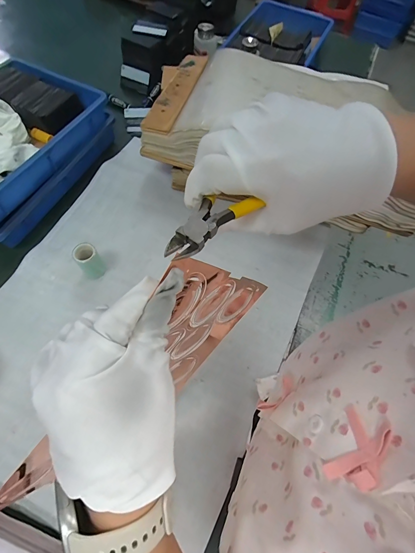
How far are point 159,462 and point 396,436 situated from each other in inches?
5.77

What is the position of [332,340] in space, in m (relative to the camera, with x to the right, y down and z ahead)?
(0.118, 0.061, 0.270)

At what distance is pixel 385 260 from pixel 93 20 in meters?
1.59

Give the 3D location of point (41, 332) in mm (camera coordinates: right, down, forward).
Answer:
(-277, 93, 478)

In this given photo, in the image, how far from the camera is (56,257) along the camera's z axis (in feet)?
1.76

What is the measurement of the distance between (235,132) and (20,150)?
532 millimetres

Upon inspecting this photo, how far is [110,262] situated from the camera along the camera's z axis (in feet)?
1.79

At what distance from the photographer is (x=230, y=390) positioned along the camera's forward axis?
0.46 meters

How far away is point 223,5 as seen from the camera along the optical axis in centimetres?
88.3

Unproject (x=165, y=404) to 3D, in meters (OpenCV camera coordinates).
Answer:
(-0.023, 0.068, 0.153)

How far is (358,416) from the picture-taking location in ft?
0.65

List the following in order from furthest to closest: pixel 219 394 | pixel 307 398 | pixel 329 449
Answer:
pixel 219 394, pixel 307 398, pixel 329 449

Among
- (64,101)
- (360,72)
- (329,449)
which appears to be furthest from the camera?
(360,72)

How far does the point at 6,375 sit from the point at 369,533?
495mm

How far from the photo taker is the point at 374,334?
0.25 metres

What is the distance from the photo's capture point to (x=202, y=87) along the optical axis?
0.56 m

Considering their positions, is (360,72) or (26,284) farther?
(360,72)

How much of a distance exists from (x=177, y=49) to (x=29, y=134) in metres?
0.48

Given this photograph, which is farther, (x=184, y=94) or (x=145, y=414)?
(x=184, y=94)

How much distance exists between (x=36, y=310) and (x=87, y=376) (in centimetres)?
43.0

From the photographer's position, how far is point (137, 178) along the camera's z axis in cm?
61.5

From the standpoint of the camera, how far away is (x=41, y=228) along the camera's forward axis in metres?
0.57

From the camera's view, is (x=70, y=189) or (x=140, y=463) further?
(x=70, y=189)
